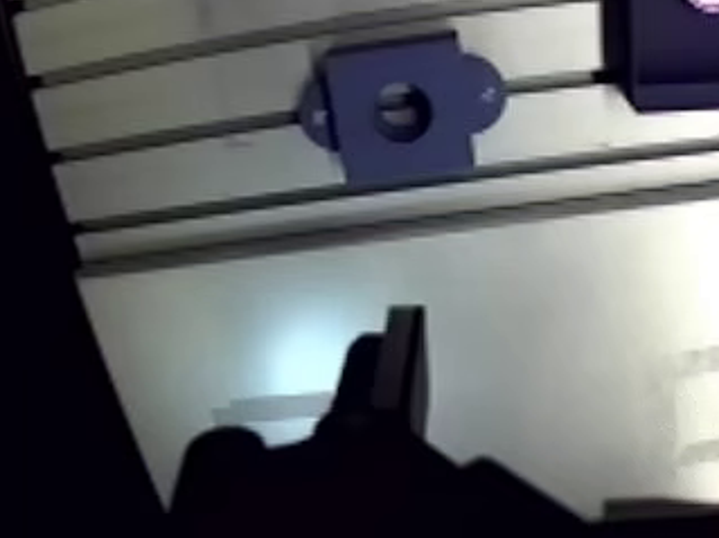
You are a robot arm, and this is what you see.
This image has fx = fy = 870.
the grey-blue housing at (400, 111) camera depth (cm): 49.3
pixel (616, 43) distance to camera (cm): 46.5
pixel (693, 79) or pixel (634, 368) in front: pixel (693, 79)
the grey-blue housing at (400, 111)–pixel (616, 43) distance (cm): 13.0
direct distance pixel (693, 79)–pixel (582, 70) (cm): 6.5
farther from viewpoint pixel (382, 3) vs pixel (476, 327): pixel (476, 327)
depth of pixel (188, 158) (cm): 52.4
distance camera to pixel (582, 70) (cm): 48.0
